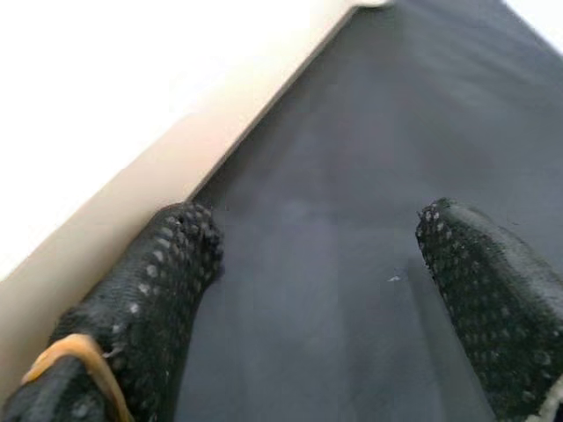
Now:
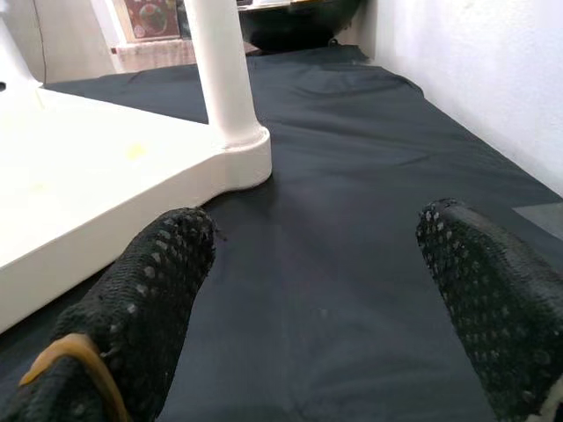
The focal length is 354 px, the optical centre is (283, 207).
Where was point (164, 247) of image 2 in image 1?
on the gripper
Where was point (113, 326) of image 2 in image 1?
on the gripper
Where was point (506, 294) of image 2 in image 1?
on the gripper
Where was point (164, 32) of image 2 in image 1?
out of view
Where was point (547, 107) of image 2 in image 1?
out of view
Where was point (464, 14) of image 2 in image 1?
out of view
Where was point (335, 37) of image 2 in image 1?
out of view
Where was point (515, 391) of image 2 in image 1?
on the gripper
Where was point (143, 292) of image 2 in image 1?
on the gripper
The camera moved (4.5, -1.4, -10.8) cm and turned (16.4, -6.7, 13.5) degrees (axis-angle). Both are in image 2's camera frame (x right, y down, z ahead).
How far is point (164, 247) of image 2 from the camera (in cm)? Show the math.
In image 1: it moves with the camera, so can't triangulate
Depth by eye ≈ 7.5 cm
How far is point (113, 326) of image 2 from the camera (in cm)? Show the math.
In image 1: it moves with the camera, so can't triangulate
Depth by eye ≈ 5.7 cm
